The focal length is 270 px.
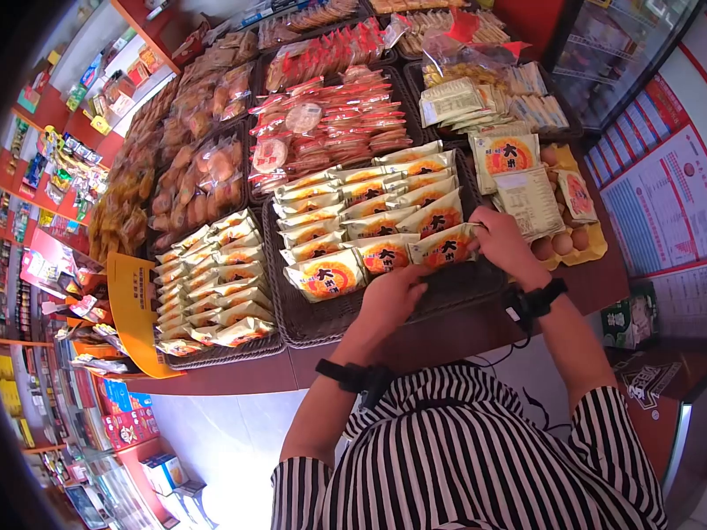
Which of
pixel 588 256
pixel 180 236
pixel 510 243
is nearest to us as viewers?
pixel 510 243

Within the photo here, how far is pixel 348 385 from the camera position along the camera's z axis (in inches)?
12.28

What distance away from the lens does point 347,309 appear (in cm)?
49.5

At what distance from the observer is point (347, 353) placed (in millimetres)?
327

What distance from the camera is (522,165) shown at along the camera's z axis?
1.277 ft

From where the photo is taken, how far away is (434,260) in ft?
1.383

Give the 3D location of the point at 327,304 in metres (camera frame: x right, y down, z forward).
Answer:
(-0.049, 0.073, 0.504)

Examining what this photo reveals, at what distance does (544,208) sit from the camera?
14.49 inches

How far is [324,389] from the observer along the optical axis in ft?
1.005

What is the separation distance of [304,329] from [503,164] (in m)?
0.454

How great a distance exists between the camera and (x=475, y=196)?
16.54 inches

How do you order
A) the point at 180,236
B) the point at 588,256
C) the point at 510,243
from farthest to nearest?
the point at 180,236, the point at 588,256, the point at 510,243

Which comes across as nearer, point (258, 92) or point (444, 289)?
point (444, 289)

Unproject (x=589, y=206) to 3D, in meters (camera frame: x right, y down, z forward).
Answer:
(0.478, -0.128, 0.393)

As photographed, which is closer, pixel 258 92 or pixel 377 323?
pixel 377 323

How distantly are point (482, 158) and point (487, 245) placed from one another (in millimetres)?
178

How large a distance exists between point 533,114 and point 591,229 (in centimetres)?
30.0

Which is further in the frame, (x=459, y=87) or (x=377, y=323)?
(x=459, y=87)

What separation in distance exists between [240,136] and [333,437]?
67.2cm

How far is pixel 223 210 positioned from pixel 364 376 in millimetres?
496

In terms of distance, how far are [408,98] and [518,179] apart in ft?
0.982

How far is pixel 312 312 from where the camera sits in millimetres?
500

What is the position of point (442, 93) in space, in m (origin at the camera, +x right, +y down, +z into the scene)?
(0.168, -0.357, 0.456)
